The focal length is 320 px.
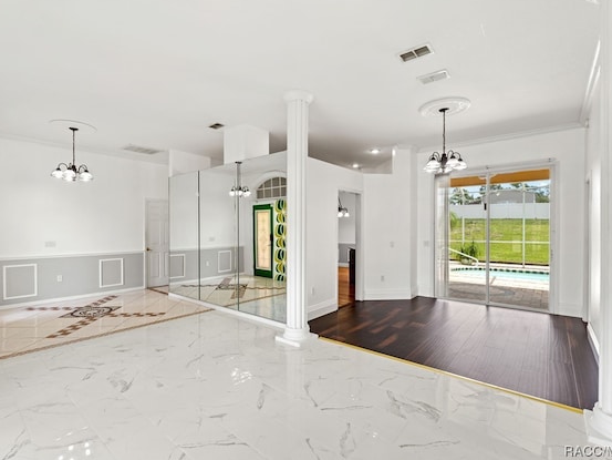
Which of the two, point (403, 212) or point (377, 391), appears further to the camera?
point (403, 212)

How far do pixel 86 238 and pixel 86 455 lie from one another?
18.0 ft

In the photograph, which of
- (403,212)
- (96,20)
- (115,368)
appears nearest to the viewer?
(96,20)

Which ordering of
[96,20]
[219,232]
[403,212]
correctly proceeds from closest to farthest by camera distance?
[96,20]
[219,232]
[403,212]

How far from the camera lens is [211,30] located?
2.58 metres

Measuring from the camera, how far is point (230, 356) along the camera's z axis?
3477 millimetres

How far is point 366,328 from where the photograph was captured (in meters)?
4.48

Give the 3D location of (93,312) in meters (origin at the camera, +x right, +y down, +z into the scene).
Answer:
(-3.55, 1.37, 5.15)

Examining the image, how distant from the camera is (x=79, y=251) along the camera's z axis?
615 centimetres

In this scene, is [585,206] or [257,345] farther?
[585,206]

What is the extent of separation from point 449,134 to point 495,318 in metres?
3.13

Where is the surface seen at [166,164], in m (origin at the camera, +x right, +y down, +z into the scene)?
(-3.36, -1.56, 7.46)

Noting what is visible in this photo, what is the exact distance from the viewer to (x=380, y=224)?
6.31 meters

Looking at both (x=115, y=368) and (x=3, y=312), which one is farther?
(x=3, y=312)

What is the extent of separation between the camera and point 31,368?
3.09 metres

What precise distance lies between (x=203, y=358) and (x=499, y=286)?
539 cm

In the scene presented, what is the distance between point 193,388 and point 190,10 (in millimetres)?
3073

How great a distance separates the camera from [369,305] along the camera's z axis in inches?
228

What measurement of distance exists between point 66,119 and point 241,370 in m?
4.45

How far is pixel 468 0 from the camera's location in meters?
2.35

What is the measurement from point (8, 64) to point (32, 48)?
551 mm

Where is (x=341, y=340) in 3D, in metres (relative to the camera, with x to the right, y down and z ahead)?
(0.43, 1.38, 3.99)

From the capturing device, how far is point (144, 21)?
8.04 ft
